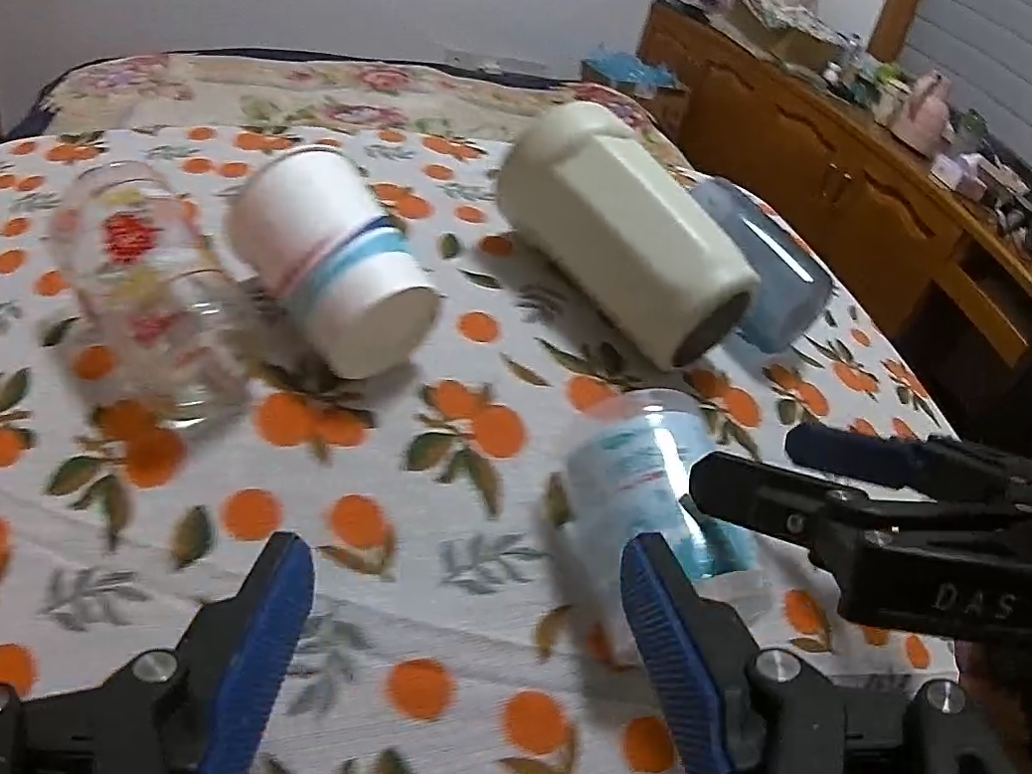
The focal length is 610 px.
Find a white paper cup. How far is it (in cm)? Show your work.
Position in the image: (307, 222)
Opposite edges: (284, 304), (389, 218)
Size in pixels = sqrt((389 - 284)^2 + (304 - 218)^2) = 136 px
True size: about 5.4 cm
Depth = focal length * true size / size in pixels = 610 * 5.4 / 136 = 24.2 cm
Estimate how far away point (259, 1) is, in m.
1.70
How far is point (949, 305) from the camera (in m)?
1.18
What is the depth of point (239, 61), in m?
1.15
